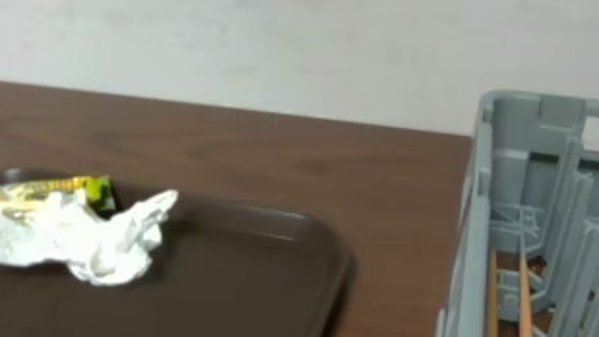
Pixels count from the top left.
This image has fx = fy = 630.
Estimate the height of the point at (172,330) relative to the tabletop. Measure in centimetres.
0.0 cm
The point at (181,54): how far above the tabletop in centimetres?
5.0 cm
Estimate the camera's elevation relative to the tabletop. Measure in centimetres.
24.5 cm
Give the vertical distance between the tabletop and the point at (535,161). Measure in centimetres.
5.2 cm
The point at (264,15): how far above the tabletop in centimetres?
9.4 cm
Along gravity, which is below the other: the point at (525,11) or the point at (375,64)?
the point at (375,64)
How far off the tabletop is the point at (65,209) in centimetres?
2.8 cm
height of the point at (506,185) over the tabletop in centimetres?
3.3 cm
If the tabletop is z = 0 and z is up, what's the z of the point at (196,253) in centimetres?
0.0 cm
